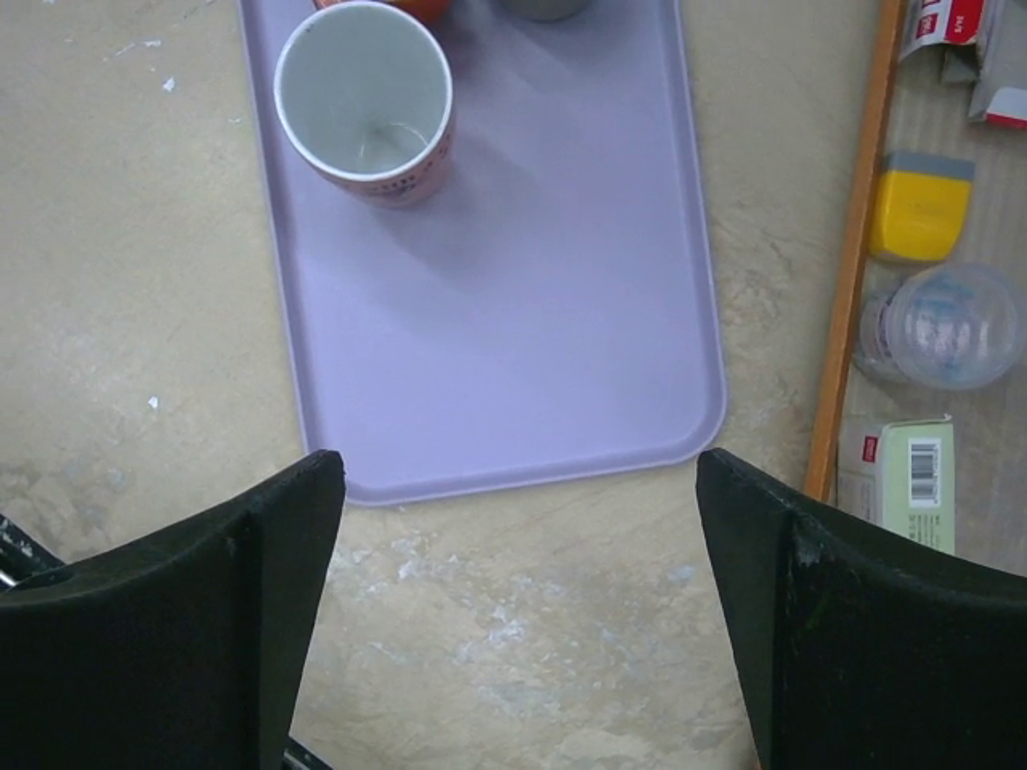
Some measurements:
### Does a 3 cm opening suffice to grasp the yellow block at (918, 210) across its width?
No.

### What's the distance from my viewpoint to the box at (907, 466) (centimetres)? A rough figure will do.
It's about 29 cm away.

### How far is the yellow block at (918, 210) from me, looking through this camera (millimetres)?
The camera is 318 mm from the yellow block at (918, 210).

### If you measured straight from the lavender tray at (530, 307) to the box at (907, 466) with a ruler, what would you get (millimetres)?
The distance is about 198 mm.

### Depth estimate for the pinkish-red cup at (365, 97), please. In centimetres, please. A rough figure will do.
Somewhere near 30 cm.

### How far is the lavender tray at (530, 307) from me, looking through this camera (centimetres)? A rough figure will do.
That's 34 cm.

